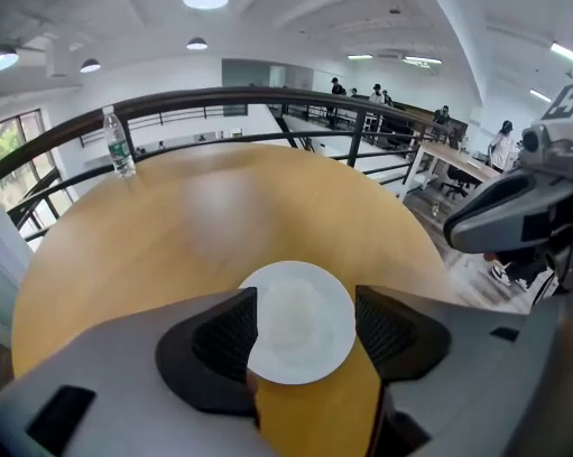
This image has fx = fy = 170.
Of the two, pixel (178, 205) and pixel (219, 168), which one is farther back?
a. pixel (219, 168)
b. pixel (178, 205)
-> a.
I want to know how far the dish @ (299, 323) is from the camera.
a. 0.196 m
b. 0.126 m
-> a.
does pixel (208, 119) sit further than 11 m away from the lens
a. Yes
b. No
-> b.
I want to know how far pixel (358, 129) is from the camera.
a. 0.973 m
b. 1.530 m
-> a.
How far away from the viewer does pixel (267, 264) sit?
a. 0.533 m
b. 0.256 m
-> b.
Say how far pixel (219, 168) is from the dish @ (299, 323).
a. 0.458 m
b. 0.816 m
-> a.
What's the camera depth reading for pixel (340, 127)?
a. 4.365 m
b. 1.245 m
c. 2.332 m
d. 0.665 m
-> a.
